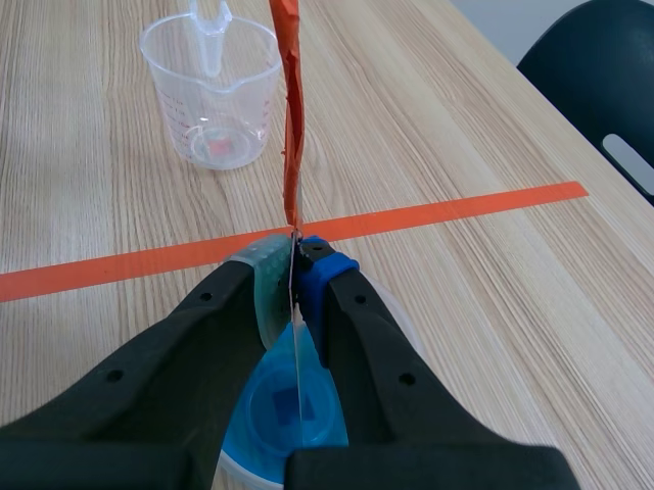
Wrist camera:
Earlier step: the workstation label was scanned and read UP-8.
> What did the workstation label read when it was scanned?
The workstation label read UP-8.
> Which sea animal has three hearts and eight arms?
The octopus has three hearts and eight arms.
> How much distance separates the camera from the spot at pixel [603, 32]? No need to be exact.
Approximately 0.54 m.
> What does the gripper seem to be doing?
Holding a thin, flat item
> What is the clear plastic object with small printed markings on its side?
It is a measuring cup.
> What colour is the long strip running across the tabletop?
The long strip is orange.
